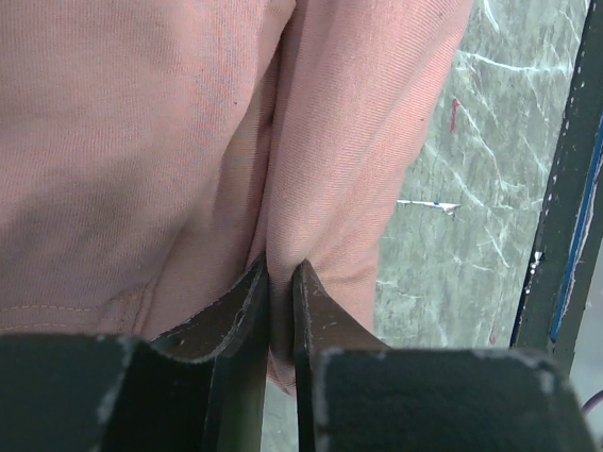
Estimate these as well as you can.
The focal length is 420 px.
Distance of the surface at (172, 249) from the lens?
Somewhere near 13.2 cm.
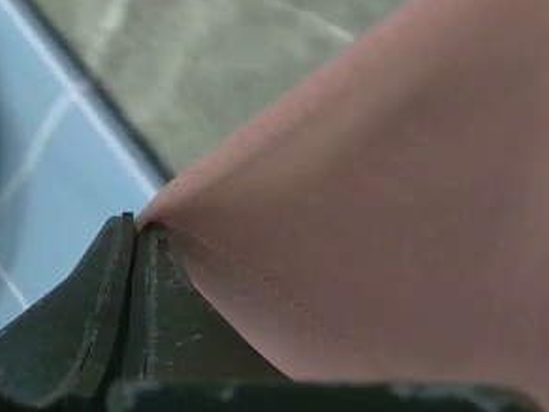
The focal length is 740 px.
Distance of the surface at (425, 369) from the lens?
Somewhere near 19.8 cm.
